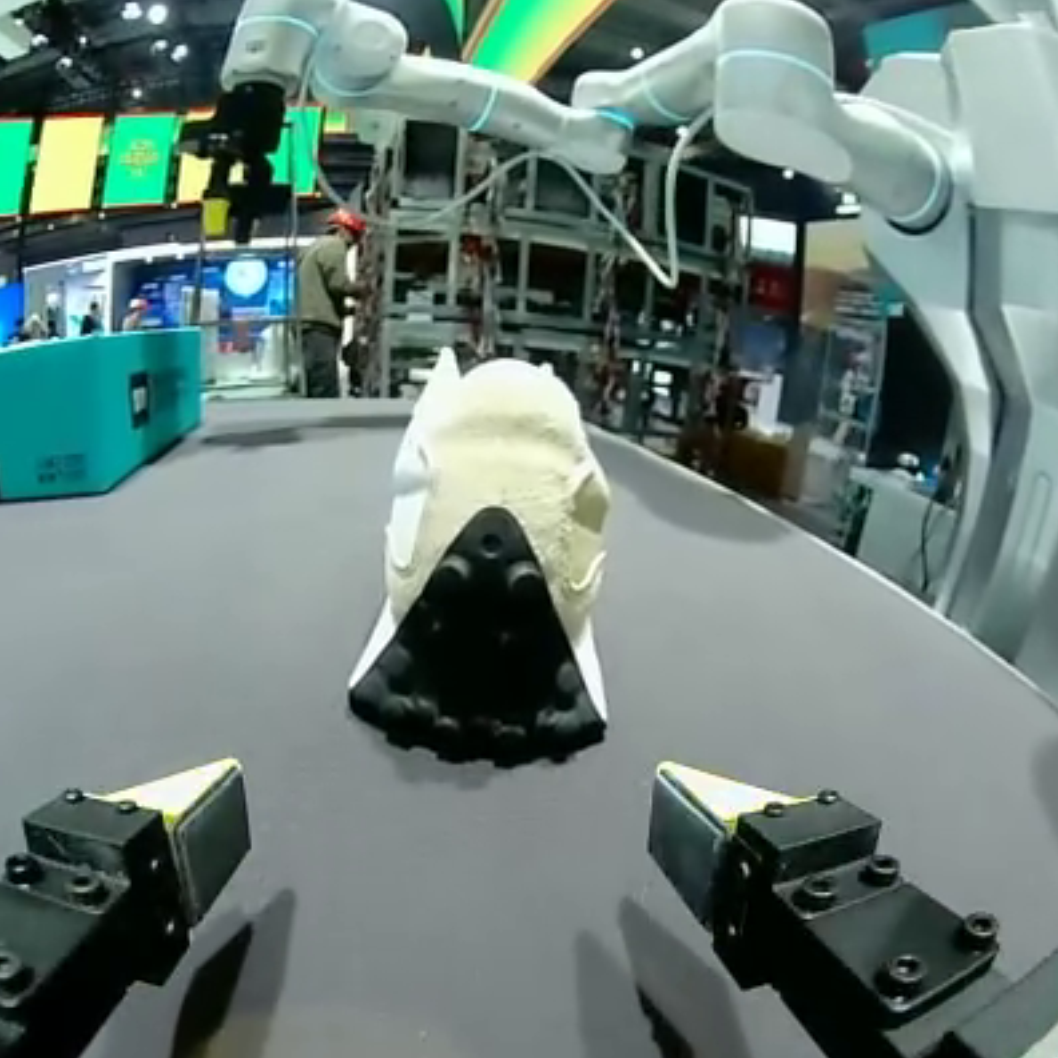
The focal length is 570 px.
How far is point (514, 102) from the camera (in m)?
0.577
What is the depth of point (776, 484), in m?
3.311
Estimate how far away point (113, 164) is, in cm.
360.5
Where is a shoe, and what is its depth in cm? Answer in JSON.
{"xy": [479, 666], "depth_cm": 16.8}
